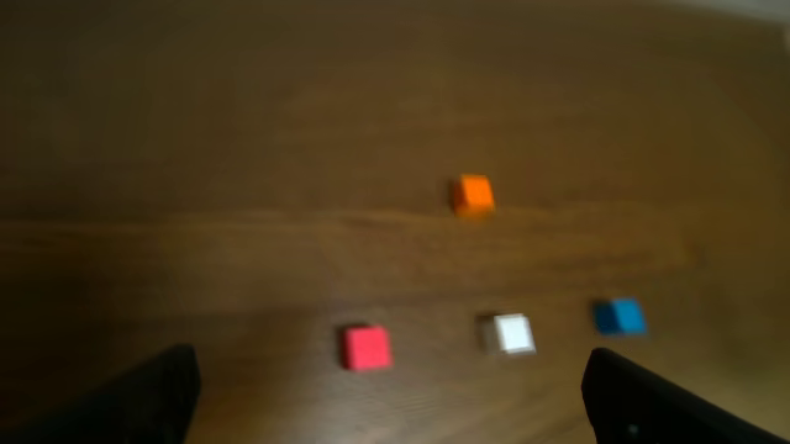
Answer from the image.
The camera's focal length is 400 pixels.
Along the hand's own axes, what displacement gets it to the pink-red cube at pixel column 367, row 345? left by 1.8 cm, down by 12.3 cm, forward by 13.8 cm
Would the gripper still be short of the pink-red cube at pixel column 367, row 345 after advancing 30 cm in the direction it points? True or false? false
